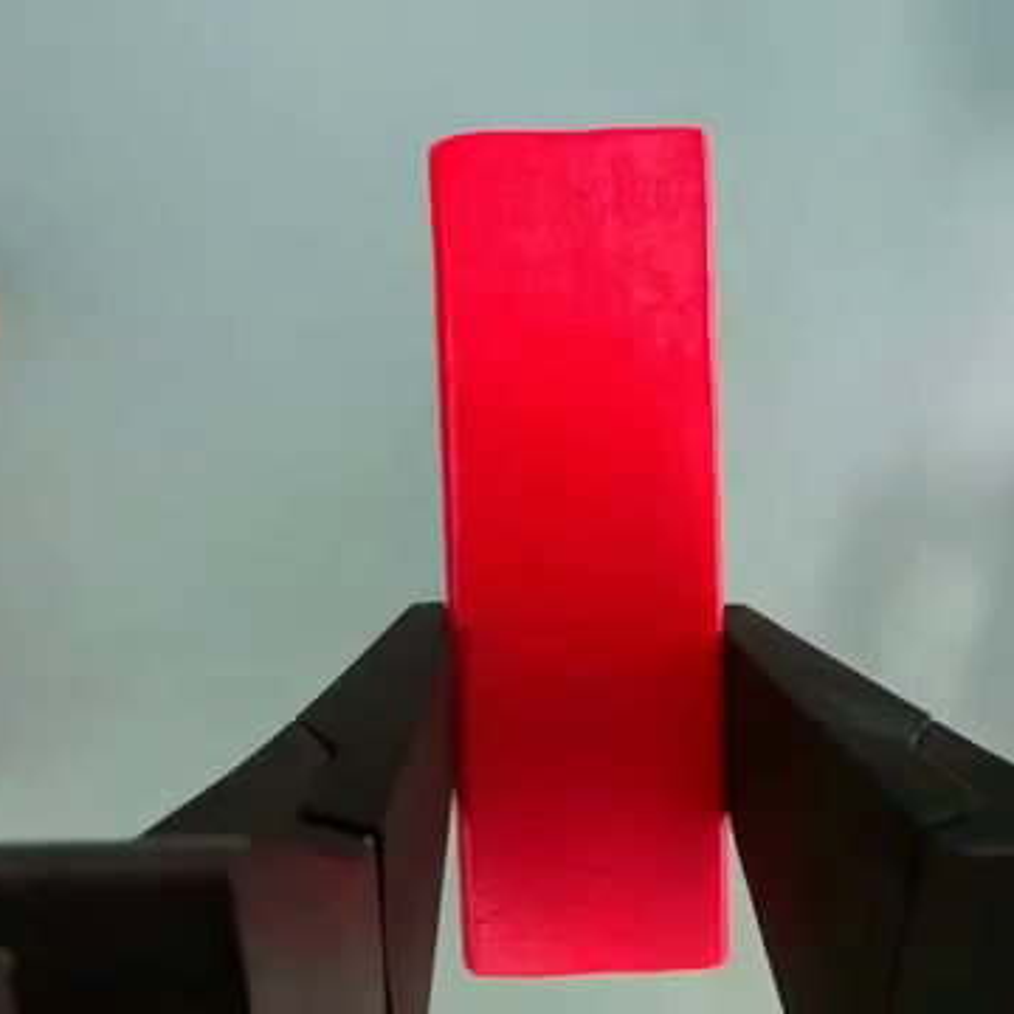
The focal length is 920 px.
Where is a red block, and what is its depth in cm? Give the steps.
Pixel: (567, 209)
Endpoints: (450, 557), (717, 546)
Size in the image = √((717 - 450)² + (557 - 546)²) = 267 px
Actual size ≈ 2.6 cm
Depth = focal length · actual size / size in the image = 920 · 2.6 / 267 = 9.0 cm
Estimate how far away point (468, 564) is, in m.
0.088
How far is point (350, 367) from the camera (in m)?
0.177
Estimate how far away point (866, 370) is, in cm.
20.8
